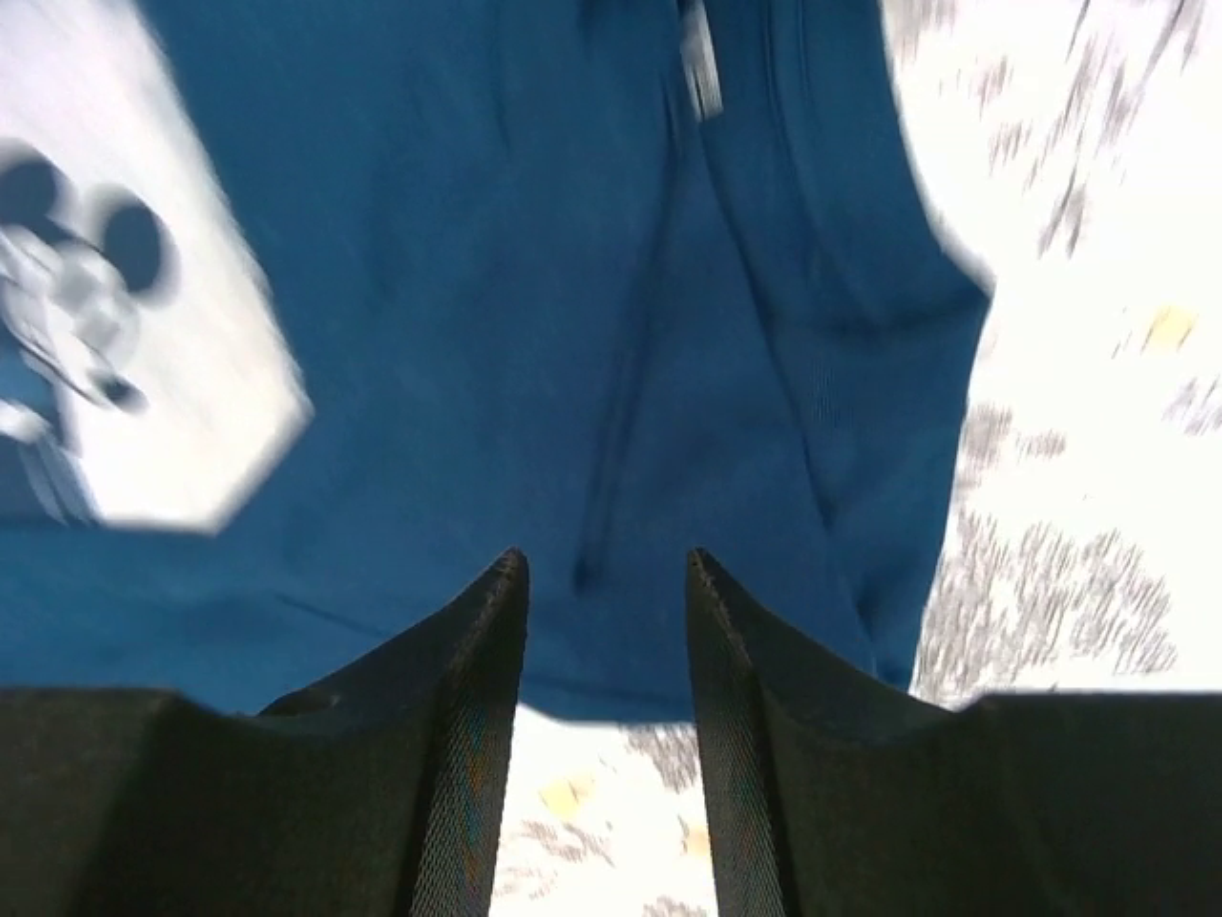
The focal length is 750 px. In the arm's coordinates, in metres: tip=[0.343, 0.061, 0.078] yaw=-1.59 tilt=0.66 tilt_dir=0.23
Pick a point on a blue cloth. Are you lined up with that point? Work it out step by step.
Blue cloth: pixel (608, 333)
Going straight down, the gripper lands at: (647, 487)
Gap right in the picture ≈ -0.011 m
Gap up in the picture ≈ 0.042 m
Picture right, in the arm's axes = (cos(yaw), sin(yaw)) = (cos(-1.59), sin(-1.59)) = (-0.019, -1.000)
Picture up, in the arm's axes = (-sin(yaw), cos(yaw)) = (1.000, -0.019)
Move = gap right · picture right + gap up · picture up = -0.011 · (-0.019, -1.000) + 0.042 · (1.000, -0.019) = (0.042, 0.010) m
New position = tip + move = (0.343, 0.061) + (0.042, 0.010) = (0.385, 0.071) m
Length of the move = √(0.042² + 0.010²) = 0.043 m
Lined up (within 0.02 m)? 0.043 ≥ 0.02, so no
